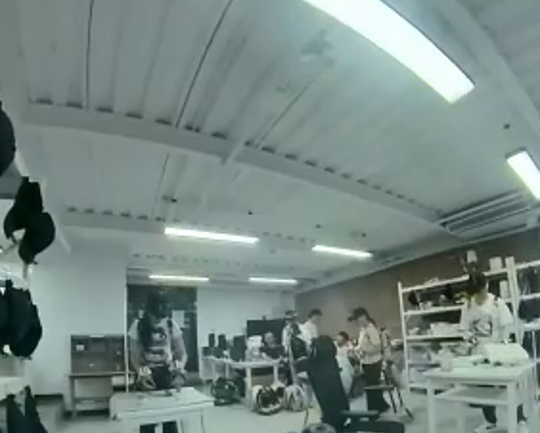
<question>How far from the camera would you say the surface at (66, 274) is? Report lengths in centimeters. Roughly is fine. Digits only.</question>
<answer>404</answer>
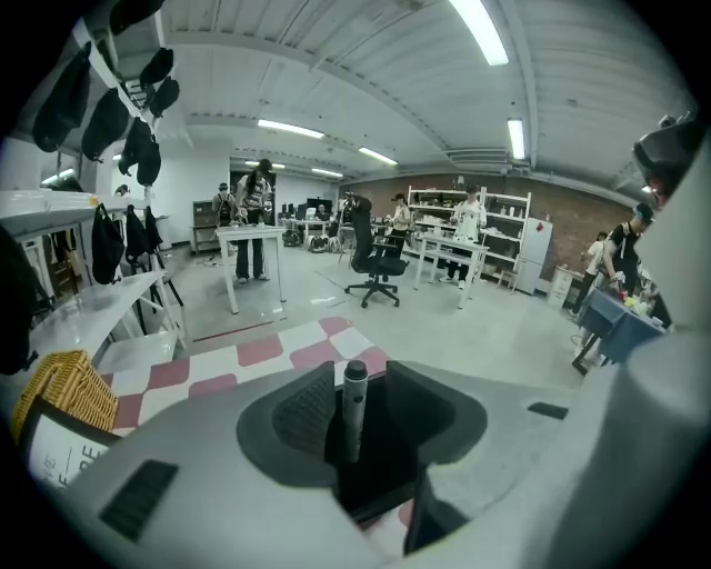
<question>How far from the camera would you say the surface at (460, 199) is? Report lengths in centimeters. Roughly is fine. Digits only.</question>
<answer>352</answer>
